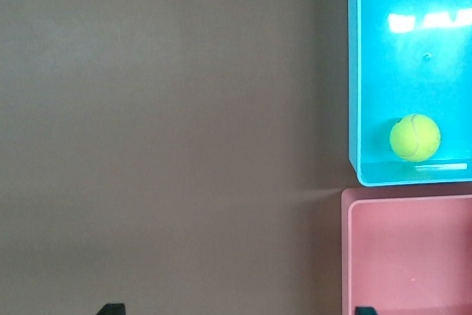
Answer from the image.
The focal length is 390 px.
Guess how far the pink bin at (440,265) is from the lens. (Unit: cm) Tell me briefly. The camera sees the pink bin at (440,265) at a depth of 60.9 centimetres.
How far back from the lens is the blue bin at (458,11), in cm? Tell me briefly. Looking through the camera, the blue bin at (458,11) is about 54.2 centimetres away.
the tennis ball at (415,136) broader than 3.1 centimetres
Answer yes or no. yes
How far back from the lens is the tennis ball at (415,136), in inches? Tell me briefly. From the lens, the tennis ball at (415,136) is about 20.4 inches away.
